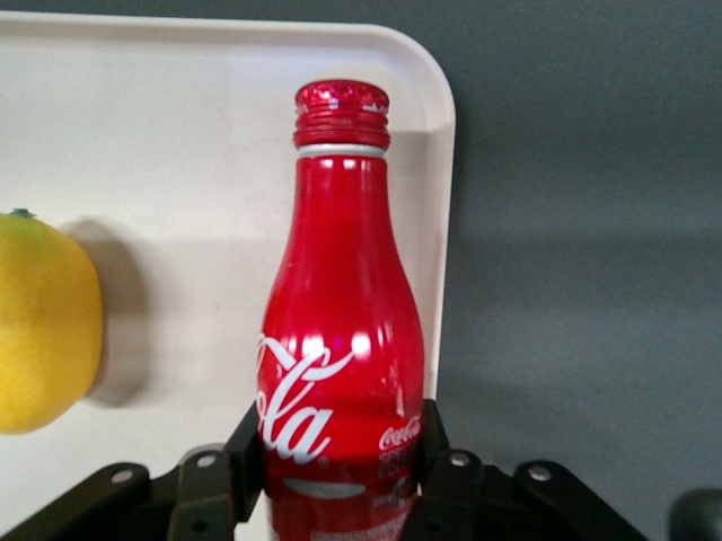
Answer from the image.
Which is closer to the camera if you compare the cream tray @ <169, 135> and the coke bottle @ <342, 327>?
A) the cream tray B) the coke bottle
B)
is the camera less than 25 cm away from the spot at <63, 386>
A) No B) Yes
B)
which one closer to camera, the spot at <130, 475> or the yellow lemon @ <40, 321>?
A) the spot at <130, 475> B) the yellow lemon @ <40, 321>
A)
